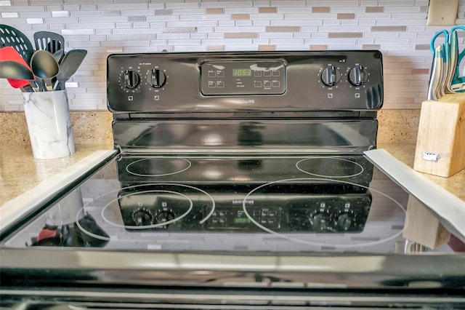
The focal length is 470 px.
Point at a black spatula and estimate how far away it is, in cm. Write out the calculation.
Pixel: (69, 66)
Opposite edges: (55, 89), (80, 49)
Size in pixels = √((80 - 55)² + (89 - 49)²) = 47 px
Actual size ≈ 12.1 cm
Depth = focal length × actual size / size in pixels = 470 × 12.1 / 47 = 121.0 cm
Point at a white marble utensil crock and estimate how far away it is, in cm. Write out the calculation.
Pixel: (49, 124)
Opposite edges: (41, 92), (56, 157)
Size in pixels = √((56 - 41)² + (157 - 92)²) = 67 px
Actual size ≈ 17.2 cm
Depth = focal length × actual size / size in pixels = 470 × 17.2 / 67 = 120.7 cm
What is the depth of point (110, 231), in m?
0.86
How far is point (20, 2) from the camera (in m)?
1.32
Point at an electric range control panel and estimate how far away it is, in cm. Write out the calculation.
Pixel: (244, 81)
Opposite edges: (107, 83), (381, 81)
Size in pixels = √((381 - 107)² + (83 - 81)²) = 274 px
Actual size ≈ 73.0 cm
Depth = focal length × actual size / size in pixels = 470 × 73.0 / 274 = 125.2 cm
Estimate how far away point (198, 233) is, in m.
0.85
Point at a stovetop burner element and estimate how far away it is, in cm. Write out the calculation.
Pixel: (330, 167)
Opposite edges: (296, 164), (362, 169)
Size in pixels = √((362 - 296)² + (169 - 164)²) = 66 px
Actual size ≈ 16.8 cm
Depth = focal length × actual size / size in pixels = 470 × 16.8 / 66 = 119.6 cm
